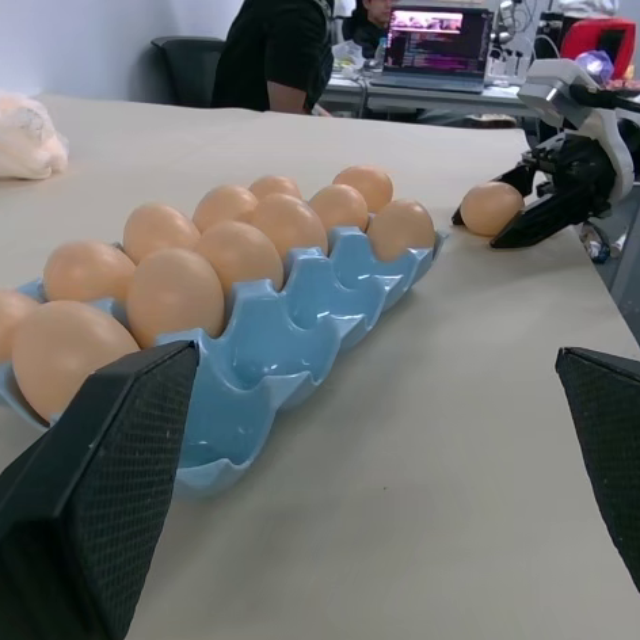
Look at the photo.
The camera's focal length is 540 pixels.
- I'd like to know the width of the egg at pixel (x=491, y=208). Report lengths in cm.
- 4.2 centimeters
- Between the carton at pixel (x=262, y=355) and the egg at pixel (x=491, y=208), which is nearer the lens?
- the carton
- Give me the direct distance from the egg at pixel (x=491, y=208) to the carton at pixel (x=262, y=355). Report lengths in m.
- 0.243 meters
